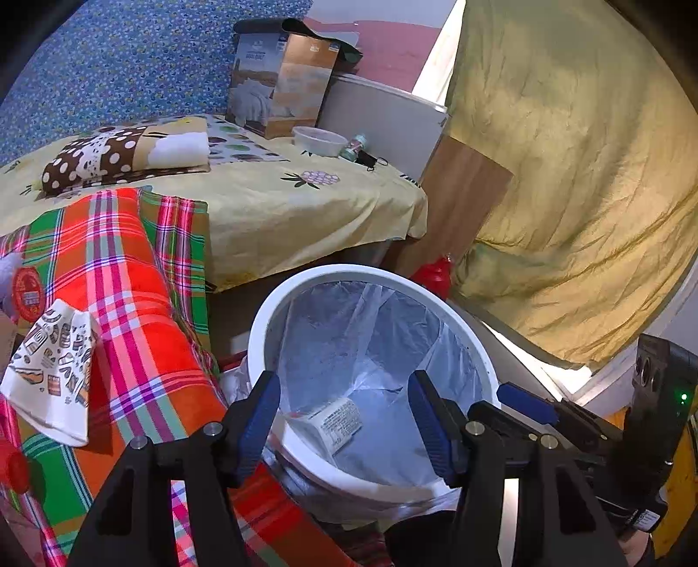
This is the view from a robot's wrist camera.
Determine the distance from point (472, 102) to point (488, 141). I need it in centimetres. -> I get 17.4 cm.
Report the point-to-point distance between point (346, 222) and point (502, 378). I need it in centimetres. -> That's roughly 79.3 cm.
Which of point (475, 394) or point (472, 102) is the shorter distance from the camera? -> Point (475, 394) is in front.
